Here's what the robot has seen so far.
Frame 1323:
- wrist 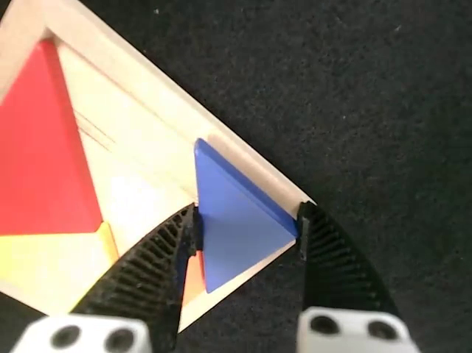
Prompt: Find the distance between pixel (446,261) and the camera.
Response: Approx. 14.4cm

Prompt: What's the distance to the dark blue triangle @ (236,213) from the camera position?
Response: Approx. 11.9cm

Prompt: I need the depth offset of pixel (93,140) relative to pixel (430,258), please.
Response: Approx. -2.3cm

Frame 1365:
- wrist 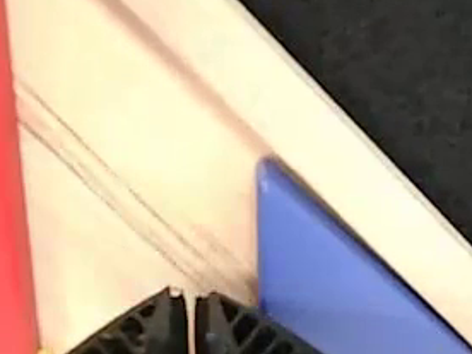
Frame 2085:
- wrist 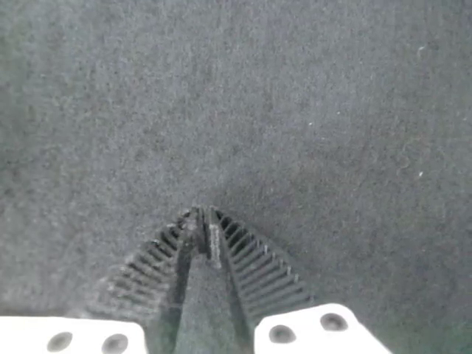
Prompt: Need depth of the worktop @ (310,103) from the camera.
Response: Approx. 12.9cm

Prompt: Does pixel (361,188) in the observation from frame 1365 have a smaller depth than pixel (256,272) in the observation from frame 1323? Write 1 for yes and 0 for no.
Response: 1

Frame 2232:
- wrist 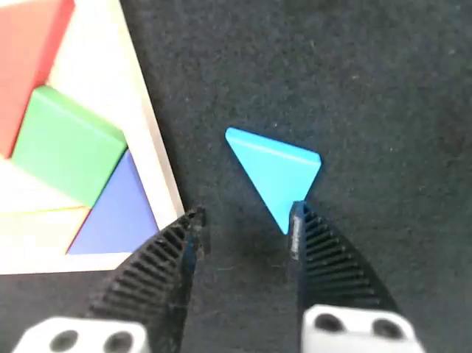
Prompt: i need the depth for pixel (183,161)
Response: Approx. 13.6cm

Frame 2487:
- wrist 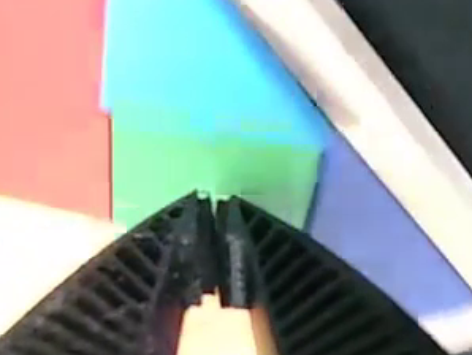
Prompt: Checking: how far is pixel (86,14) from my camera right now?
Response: Approx. 11.8cm

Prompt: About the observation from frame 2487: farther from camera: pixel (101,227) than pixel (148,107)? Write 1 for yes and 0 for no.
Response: 1

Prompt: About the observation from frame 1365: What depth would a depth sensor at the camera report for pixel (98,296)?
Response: Approx. 13.6cm

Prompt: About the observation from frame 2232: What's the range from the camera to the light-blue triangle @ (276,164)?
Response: Approx. 12.9cm

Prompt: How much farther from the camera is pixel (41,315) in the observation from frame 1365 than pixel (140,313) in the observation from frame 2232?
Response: 5.5cm

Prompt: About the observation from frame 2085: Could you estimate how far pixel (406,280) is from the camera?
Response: Approx. 13.7cm

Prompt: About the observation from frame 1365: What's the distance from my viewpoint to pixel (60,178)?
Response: Approx. 12.7cm

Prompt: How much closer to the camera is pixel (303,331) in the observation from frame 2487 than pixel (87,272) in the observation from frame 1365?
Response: 3.5cm

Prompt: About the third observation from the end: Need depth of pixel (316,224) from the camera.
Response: Approx. 13.4cm

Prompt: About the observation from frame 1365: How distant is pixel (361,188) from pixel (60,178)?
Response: Approx. 4.9cm

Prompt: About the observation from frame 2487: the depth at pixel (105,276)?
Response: Approx. 11.0cm

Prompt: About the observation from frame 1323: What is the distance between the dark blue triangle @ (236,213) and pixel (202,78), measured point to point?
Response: Approx. 4.8cm

